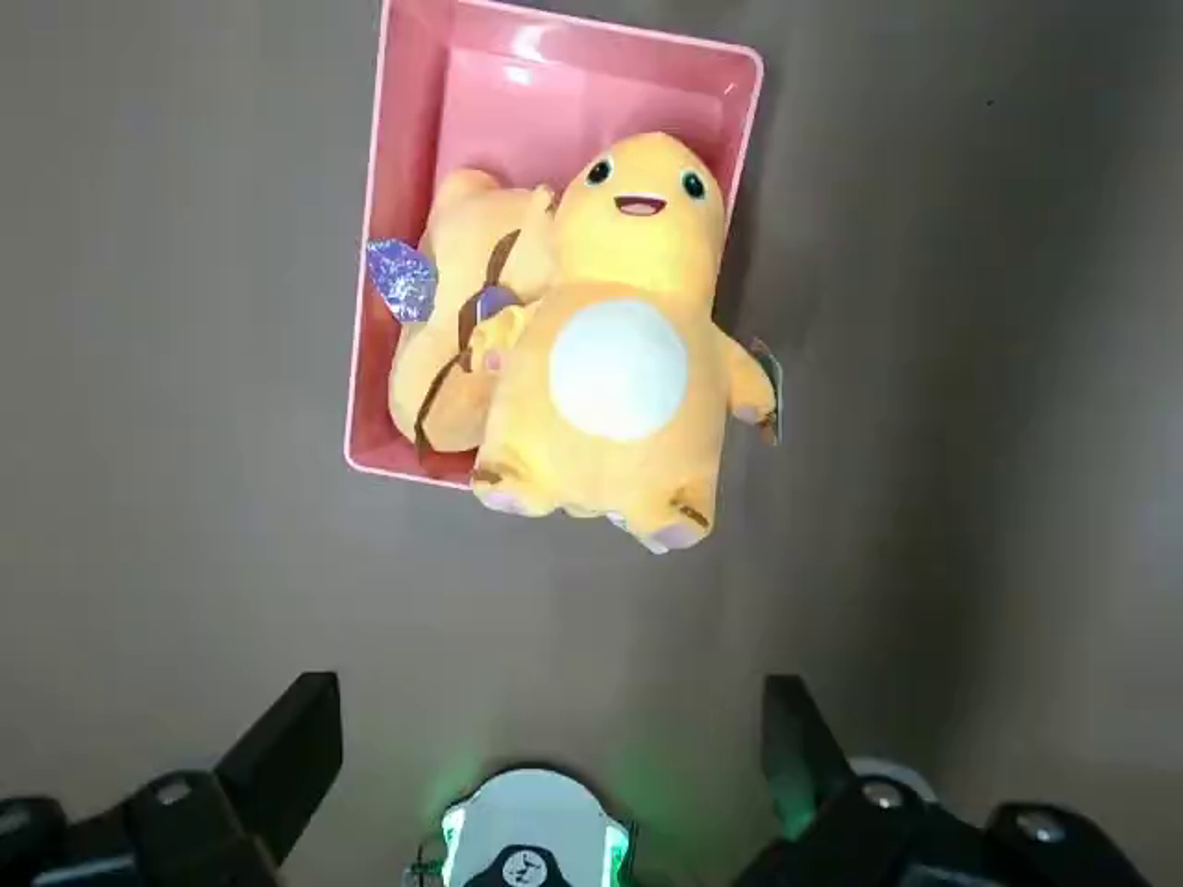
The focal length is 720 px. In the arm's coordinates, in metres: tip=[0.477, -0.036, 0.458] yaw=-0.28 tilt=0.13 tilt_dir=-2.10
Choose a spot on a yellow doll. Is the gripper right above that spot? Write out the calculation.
Yellow doll: at (621, 379)
Going straight down, the gripper lands at: (600, 438)
Error right in the image ≈ 0.011 m
Error up in the image ≈ 0.030 m
Image right, in the arm's axes = (cos(yaw), sin(yaw)) = (cos(-0.28), sin(-0.28)) = (0.961, -0.276)
Image up, in the arm's axes = (-sin(yaw), cos(yaw)) = (0.276, 0.961)
Move = error right × image right + error up × image up = 0.011 × (0.961, -0.276) + 0.030 × (0.276, 0.961) = (0.019, 0.026) m
Goal = tip + move = (0.477, -0.036) + (0.019, 0.026) = (0.496, -0.010) m
Distance to move = √(0.019² + 0.026²) = 0.032 m
Lined up (within 0.02 m)? 0.032 ≥ 0.02, so no
